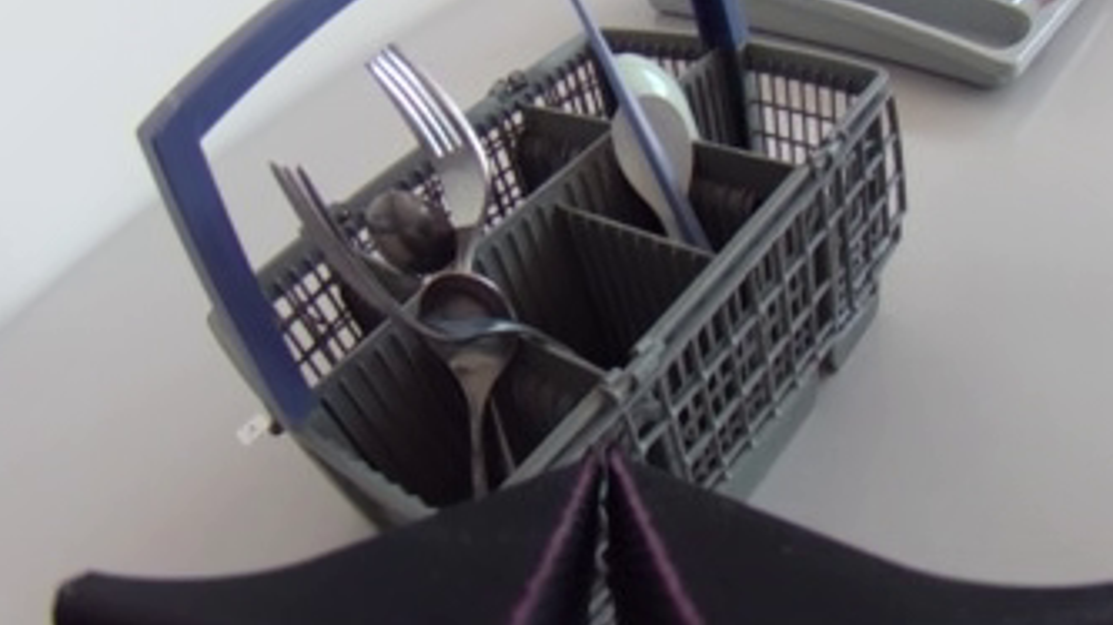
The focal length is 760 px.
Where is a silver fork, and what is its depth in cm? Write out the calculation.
Position in the image: (426, 108)
Opposite edges: (402, 53), (479, 231)
Size in the image = √((479 − 402)² + (231 − 53)²) = 194 px
True size ≈ 5.8 cm
Distance from the camera = focal length × true size ÷ size in the image = 760 × 5.8 ÷ 194 = 22.7 cm
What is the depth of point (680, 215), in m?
0.261
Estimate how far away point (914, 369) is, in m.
0.300
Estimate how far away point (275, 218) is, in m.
0.531
